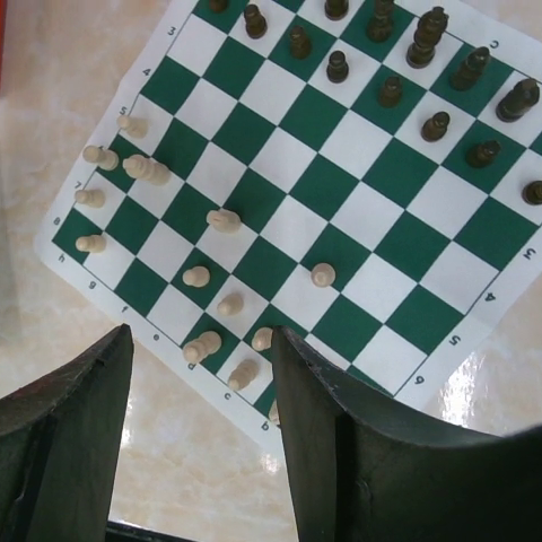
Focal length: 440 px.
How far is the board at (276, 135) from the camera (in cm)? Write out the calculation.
Actual size ≈ 33.5 cm
Endpoints: (154, 33), (497, 320)
Apparent size = √((497 - 154)² + (320 - 33)²) = 447 px
Distance = focal length × actual size / apparent size = 440 × 33.5 / 447 = 33.0 cm
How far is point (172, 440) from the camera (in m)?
0.368
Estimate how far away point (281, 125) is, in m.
0.331
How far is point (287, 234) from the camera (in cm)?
33.2
